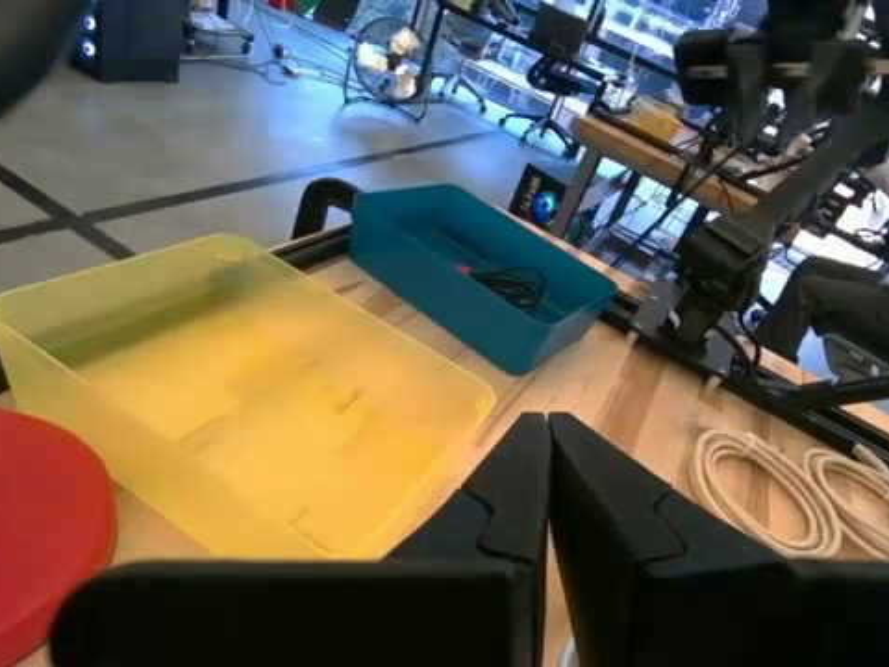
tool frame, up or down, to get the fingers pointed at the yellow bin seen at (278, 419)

down

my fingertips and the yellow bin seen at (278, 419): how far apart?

0.349 meters

